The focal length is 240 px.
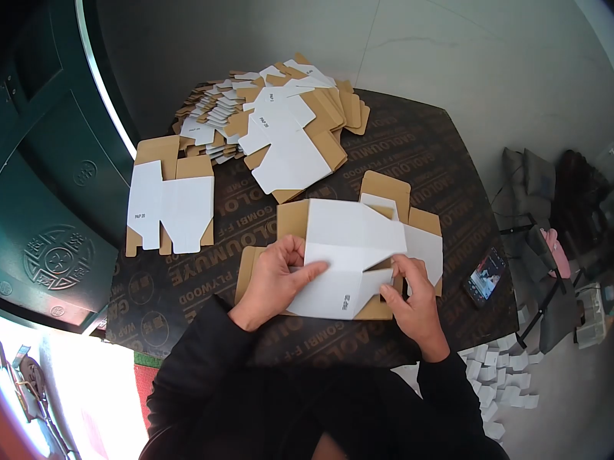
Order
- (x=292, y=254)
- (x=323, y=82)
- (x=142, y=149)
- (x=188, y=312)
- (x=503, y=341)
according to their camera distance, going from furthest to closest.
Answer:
(x=503, y=341) → (x=323, y=82) → (x=142, y=149) → (x=188, y=312) → (x=292, y=254)

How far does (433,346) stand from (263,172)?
1.343 ft

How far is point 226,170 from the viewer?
18.76 inches

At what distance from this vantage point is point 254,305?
0.888 ft

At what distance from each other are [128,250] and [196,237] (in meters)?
0.155

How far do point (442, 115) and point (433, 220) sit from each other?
49.5 cm

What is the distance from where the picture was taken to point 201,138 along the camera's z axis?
0.453 meters

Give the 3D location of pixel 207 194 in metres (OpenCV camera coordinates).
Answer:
(-0.188, -0.066, 0.413)

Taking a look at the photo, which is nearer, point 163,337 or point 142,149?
point 163,337

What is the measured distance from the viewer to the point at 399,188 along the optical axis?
1.599 ft

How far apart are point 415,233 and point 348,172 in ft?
0.647

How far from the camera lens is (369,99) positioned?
2.168ft

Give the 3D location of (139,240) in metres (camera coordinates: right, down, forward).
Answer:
(-0.326, 0.019, 0.373)

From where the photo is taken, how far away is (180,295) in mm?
355

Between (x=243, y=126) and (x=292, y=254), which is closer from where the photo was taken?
(x=292, y=254)

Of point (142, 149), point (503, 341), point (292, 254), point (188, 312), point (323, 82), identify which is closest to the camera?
point (292, 254)

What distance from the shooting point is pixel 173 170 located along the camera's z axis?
412 mm

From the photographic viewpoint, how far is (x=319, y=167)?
0.468 meters

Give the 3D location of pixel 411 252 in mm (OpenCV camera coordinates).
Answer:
(189, 42, 399)

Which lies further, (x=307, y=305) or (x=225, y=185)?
(x=225, y=185)

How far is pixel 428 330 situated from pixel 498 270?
1.082ft

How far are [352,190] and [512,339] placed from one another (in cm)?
150.1

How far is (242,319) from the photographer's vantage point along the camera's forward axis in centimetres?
26.9
